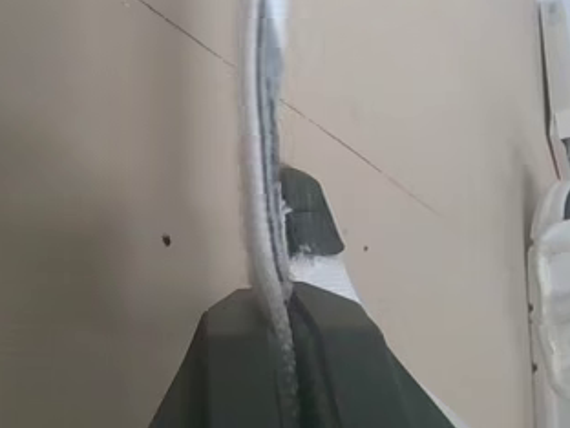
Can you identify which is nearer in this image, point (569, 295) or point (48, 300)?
point (48, 300)

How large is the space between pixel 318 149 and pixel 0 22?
9.8 cm

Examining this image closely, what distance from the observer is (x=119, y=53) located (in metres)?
0.135

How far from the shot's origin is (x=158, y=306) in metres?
0.122

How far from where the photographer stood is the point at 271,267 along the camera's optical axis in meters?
0.084

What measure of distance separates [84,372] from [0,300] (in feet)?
0.057

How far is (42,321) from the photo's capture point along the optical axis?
3.87 inches

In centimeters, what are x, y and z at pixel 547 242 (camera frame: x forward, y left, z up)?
(41.0, -14.3, -1.6)

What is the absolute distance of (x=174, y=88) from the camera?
14.6 cm

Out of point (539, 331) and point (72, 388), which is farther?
point (539, 331)

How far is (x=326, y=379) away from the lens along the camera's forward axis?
0.068 meters

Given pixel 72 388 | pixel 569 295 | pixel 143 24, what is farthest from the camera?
pixel 569 295

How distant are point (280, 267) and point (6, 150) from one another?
0.047m

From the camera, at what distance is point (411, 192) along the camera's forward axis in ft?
0.837

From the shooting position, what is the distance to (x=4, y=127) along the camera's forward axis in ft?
0.340

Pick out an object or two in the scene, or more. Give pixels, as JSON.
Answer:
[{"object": "white strap", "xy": [262, 117]}]

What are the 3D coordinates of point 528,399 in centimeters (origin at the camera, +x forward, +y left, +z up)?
(37.7, -12.6, -9.6)

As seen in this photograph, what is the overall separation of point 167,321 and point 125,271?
1.2cm
